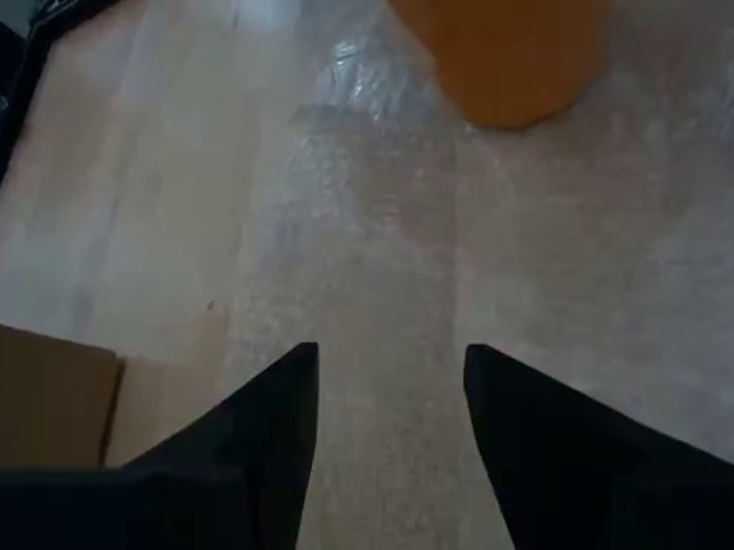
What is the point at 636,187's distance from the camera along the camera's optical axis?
19.7 cm

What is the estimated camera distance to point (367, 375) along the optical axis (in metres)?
0.223

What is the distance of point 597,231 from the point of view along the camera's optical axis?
0.651 ft

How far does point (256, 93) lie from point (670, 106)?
24.4cm

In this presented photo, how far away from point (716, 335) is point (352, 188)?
0.560 ft

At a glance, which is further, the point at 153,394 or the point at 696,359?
the point at 153,394

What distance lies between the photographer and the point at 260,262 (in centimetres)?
27.8

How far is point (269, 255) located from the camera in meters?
0.276

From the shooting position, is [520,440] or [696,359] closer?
[520,440]

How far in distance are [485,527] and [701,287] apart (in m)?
0.114

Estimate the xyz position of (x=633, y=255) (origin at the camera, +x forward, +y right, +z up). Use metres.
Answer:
(0.189, 0.100, 0.007)

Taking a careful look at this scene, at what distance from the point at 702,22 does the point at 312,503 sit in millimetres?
259

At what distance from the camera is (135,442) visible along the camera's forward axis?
10.77 inches

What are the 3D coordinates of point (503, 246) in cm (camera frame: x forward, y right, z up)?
(21.4, 5.8, 1.2)

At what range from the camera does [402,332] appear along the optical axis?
0.728 feet

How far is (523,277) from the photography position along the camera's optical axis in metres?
0.206

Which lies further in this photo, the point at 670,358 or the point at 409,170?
the point at 409,170
